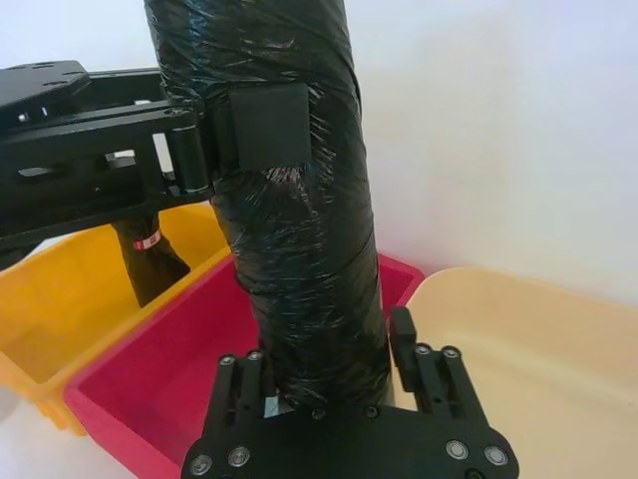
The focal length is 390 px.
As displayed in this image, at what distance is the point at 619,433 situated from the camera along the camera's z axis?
0.296 m

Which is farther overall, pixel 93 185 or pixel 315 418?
pixel 315 418

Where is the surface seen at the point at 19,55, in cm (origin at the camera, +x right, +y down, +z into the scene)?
(-40.4, -24.7, 52.1)

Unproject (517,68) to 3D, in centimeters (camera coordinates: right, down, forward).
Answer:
(12.7, -11.1, 25.1)

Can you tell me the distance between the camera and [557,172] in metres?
0.273

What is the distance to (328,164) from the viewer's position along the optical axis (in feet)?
0.323

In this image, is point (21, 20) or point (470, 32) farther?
point (21, 20)

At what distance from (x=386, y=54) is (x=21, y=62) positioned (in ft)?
1.726

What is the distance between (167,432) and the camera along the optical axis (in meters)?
0.309

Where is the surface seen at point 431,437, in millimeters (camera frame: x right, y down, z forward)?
(29, 52, 103)

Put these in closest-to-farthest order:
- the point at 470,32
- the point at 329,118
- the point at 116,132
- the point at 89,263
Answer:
the point at 116,132 < the point at 329,118 < the point at 470,32 < the point at 89,263

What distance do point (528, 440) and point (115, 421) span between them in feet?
0.971

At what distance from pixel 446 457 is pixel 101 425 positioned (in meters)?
0.233

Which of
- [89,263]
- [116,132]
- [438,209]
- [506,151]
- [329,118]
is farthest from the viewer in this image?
[89,263]

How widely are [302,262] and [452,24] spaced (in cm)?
22.9

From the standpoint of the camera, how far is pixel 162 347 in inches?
12.84

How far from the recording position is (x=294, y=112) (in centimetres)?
9.8

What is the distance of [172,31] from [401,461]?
0.112 m

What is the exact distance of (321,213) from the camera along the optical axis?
104 mm

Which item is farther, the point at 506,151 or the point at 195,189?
the point at 506,151

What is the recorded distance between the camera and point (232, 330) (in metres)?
0.393

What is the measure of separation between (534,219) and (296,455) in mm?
273

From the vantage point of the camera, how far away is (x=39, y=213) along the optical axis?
2.79 inches
